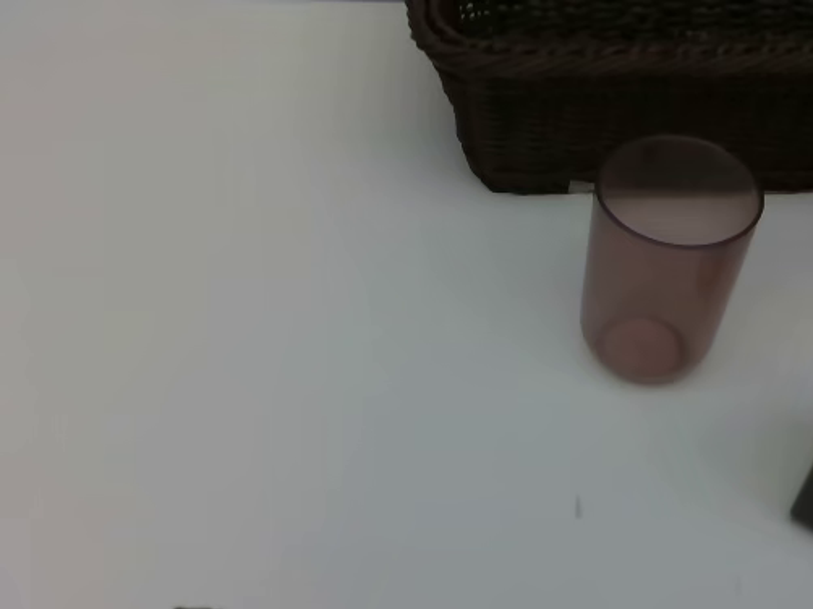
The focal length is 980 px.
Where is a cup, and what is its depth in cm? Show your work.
Pixel: (677, 206)
Opposite edges: (612, 371), (701, 139)
Apparent size = √((701 − 612)² + (371 − 139)²) = 248 px
Actual size ≈ 11.1 cm
Depth = focal length × actual size / apparent size = 980 × 11.1 / 248 = 43.9 cm
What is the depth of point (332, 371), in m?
0.453
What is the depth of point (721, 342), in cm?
47.9
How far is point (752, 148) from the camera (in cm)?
50.0
